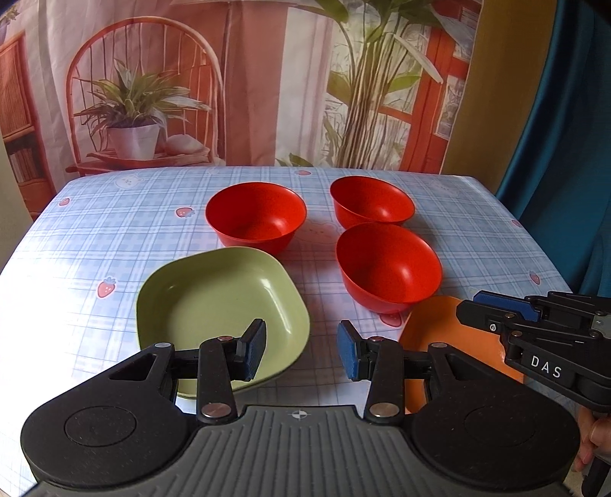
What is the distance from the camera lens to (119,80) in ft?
1.417

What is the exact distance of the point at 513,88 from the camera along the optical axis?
47.4 centimetres

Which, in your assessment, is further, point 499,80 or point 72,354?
point 499,80

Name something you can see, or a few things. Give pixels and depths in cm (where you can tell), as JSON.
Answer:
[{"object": "blue curtain", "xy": [565, 153]}, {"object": "orange plate", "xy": [443, 337]}, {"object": "table", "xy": [115, 237], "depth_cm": 33.9}, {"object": "green square plate", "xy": [214, 306], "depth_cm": 27.4}]

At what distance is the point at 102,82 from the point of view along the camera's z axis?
1.395 feet

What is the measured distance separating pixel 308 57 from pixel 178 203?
1.208ft

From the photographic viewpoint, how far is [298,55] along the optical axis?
1.469 feet

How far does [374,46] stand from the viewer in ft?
1.405

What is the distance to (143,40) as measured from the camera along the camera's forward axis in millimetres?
379

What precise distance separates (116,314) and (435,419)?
30.9 centimetres

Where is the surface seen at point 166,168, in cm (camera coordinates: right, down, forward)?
(-26.2, -17.3, 49.9)

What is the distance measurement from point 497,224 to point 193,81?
0.665m

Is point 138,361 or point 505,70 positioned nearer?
point 138,361

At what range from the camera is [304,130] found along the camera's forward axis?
0.569m

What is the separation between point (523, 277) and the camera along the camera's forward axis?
354 mm

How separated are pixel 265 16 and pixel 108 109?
1.310 feet

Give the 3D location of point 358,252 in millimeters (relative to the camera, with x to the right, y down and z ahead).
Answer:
(68, -5, 325)

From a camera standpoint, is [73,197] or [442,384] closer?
[442,384]
